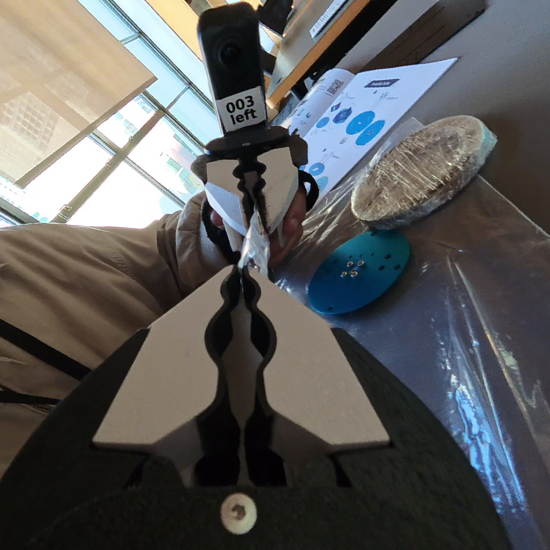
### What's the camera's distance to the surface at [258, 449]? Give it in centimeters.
19.8 centimeters.

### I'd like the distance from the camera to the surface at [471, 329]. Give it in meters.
0.156 meters.

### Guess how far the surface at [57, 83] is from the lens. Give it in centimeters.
222.6 centimeters.

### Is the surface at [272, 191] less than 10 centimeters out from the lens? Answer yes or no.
No.

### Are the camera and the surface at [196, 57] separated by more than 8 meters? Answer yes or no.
No.

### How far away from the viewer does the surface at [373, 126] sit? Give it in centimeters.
37.0 centimeters.

